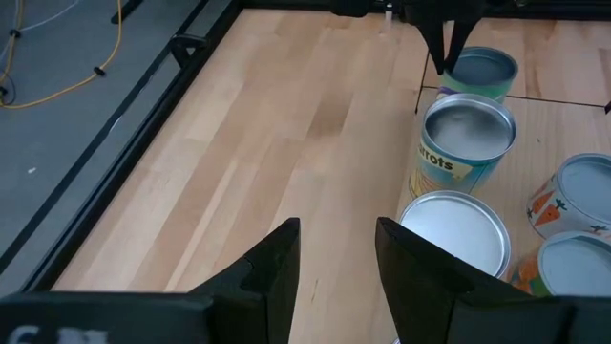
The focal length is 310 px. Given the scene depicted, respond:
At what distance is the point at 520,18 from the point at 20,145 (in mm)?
2663

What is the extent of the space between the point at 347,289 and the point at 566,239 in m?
0.20

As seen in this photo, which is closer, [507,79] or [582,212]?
[582,212]

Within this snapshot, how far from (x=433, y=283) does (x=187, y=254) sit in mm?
365

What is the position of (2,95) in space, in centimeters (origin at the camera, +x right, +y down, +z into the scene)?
(-231.6, -60.6, 232.1)

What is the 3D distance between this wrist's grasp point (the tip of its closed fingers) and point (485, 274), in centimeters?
5.2

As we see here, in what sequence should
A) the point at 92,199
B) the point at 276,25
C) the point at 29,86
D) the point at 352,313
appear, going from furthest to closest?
the point at 29,86, the point at 276,25, the point at 92,199, the point at 352,313

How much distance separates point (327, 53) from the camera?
1.781ft

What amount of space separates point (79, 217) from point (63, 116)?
220.1cm

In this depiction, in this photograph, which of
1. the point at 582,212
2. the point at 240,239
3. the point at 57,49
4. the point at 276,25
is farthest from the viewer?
the point at 57,49

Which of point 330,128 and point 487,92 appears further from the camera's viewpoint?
point 330,128

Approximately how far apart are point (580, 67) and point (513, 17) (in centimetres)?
14.2

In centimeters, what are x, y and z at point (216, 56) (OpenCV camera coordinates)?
(-17.6, -22.6, 58.8)

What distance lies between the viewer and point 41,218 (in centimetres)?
164.9

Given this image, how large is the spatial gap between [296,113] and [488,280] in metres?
0.43

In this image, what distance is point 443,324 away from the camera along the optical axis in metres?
0.06

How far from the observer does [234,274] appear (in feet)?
0.21

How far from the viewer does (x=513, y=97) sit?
37.1cm

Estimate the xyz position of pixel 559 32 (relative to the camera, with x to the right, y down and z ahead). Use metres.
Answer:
(0.398, -0.225, 0.483)

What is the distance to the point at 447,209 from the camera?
0.21m

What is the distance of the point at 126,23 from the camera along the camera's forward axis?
2.64 m

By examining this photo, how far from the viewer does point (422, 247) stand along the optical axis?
0.08 metres

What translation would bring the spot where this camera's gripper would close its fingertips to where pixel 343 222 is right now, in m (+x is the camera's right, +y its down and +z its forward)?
(0.032, 0.037, 0.260)

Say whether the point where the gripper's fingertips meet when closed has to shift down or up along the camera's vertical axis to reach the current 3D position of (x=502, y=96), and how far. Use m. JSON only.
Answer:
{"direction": "up", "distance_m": 0.092}

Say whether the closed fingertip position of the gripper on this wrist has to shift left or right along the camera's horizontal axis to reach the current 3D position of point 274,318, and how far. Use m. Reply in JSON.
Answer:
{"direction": "left", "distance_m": 0.017}

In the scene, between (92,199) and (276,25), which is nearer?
(92,199)

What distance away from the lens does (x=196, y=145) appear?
0.47 metres
